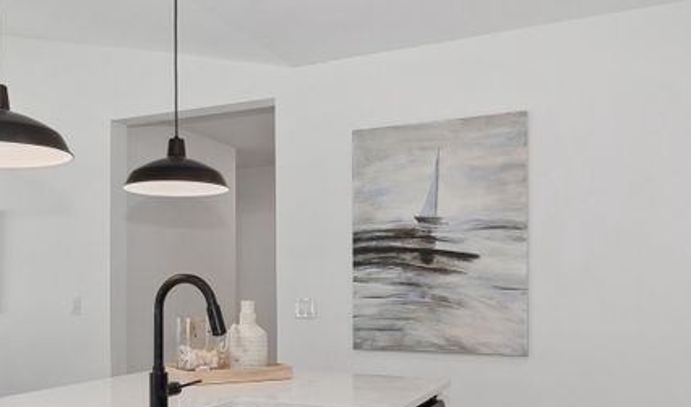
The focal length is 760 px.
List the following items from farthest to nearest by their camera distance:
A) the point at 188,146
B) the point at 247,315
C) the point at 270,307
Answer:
the point at 270,307 > the point at 188,146 > the point at 247,315

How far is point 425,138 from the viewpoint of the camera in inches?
162

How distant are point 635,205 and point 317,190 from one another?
1574mm

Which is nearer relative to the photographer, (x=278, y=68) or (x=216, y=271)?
(x=278, y=68)

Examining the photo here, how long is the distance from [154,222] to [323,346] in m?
1.88

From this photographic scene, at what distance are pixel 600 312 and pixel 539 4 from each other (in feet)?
4.70

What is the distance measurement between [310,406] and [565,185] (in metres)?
2.10

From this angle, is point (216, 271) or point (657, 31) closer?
point (657, 31)

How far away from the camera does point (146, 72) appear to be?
4.89 m

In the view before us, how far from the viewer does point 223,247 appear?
6610mm

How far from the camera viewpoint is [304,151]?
172 inches

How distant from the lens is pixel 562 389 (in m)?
3.80

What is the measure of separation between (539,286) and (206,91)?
2.22 metres

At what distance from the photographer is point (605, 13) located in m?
3.89

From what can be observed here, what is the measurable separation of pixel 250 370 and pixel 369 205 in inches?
62.1

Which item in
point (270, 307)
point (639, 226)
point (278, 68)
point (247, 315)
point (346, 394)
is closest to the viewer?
point (346, 394)

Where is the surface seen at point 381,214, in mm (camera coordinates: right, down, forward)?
(173, 73, 4143)

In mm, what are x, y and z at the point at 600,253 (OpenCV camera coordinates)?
(1166, 256, 3803)

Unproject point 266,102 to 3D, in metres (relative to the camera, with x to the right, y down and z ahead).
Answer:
(-0.48, -0.58, 4.56)

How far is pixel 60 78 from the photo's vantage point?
5.12 meters

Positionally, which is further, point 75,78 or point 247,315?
point 75,78

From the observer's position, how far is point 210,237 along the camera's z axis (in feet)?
20.8

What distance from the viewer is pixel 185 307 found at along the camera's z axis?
6.08 m
